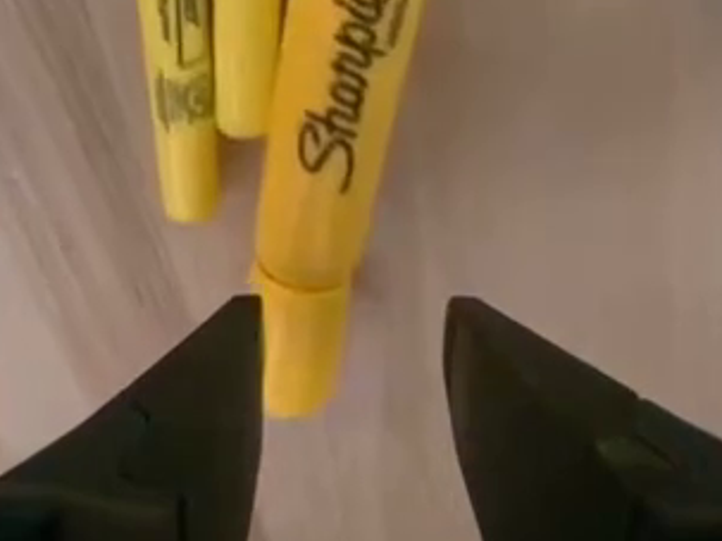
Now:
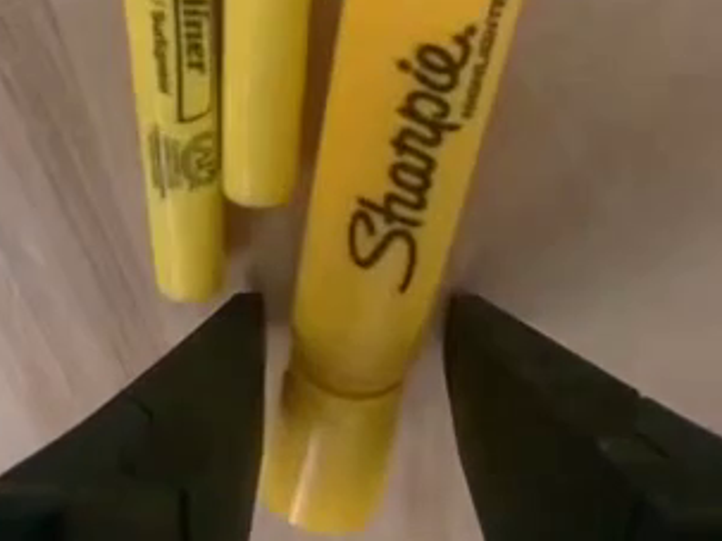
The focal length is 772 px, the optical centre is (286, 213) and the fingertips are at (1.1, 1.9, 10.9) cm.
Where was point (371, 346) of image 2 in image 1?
[319, 243]
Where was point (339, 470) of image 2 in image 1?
[297, 357]
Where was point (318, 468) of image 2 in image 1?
[280, 355]
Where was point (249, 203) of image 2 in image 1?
[237, 135]
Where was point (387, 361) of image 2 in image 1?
[334, 256]
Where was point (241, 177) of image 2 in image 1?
[231, 112]
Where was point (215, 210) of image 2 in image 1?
[210, 141]
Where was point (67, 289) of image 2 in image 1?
[91, 222]
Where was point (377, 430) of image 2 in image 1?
[329, 319]
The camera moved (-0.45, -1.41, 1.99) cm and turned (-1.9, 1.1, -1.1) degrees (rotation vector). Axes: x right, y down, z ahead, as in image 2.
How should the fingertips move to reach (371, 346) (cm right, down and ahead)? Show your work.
Same point in image 1: (319, 243)
Lens distortion: small
With the camera's turn undone = (319, 243) rotated by (1.9, -1.1, 1.1) degrees = (304, 218)
Shift in y = 218 - 346 = -128 px
Pixels from centre = 218 - 213 = 5 px
Depth = (focal length · move down - pixels from centre · move ahead) / shift = (772 · (-1.41) - 5 · 1.99) / (-128) = (-1088.52 - 9.95) / (-128) = -1098.47 / (-128) = 8.6 cm
Right of the camera = (x - centre x) · depth / focal length = (371 - 286) · 8.6 / 772 = 0.9 cm
Down from the camera = (y - centre y) · depth / focal length = (346 - 213) · 8.6 / 772 = 1.5 cm
Offset = (right, down, depth) - fingertips = (0.9, 1.5, 8.6) - (1.1, 1.9, 10.9) = (-0.2, -0.4, -2.3) cm
Would closing now pinch that exact spot? maybe
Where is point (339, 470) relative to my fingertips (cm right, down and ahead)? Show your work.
Same point in image 1: (297, 357)
Lens distortion: small
With the camera's turn undone = (297, 357) rotated by (1.9, -1.1, 1.1) degrees = (280, 331)
Shift in y = 331 - 470 = -139 px
Pixels from centre = 331 - 213 = 118 px
Depth = (focal length · move down - pixels from centre · move ahead) / shift = (772 · (-1.41) - 118 · 1.99) / (-139) = (-1088.52 - 234.82) / (-139) = -1323.34 / (-139) = 9.5 cm
Right of the camera = (x - centre x) · depth / focal length = (339 - 286) · 9.5 / 772 = 0.7 cm
Down from the camera = (y - centre y) · depth / focal length = (470 - 213) · 9.5 / 772 = 3.2 cm
Offset = (right, down, depth) - fingertips = (0.7, 3.2, 9.5) - (1.1, 1.9, 10.9) = (-0.4, 1.3, -1.4) cm
Would closing now pinch that exact spot? yes
